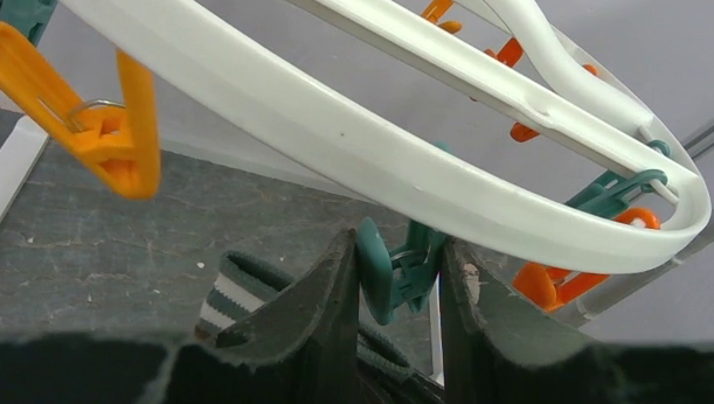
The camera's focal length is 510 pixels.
Prompt: which one is more distant the point at (264, 131) or the point at (489, 115)
Tell me briefly.
Response: The point at (489, 115).

Prompt: Check: the point at (12, 273) nearer than 22 centimeters to camera? (Y/N)
Response: N.

Prompt: depth of the point at (312, 278)
Tell me briefly.
Response: I'd estimate 10.4 centimeters.

Prompt: Can you measure the point at (489, 115) to the point at (12, 273)? Tell me briefly.
Response: Estimated: 57.1 centimeters.

Prompt: When you look at this picture and think about how far things are from the camera, which would you say is nearer, the point at (195, 16) or the point at (214, 252)? Tell me briefly.
Response: I'd say the point at (195, 16).

Prompt: what depth is the point at (166, 11) at
Tell me briefly.
Response: It's roughly 9.0 centimeters from the lens.

Prompt: Could you tell me how far apart the point at (166, 11) and the point at (195, 16) really are? Tell me briefly.
Response: That's roughly 0.5 centimeters.

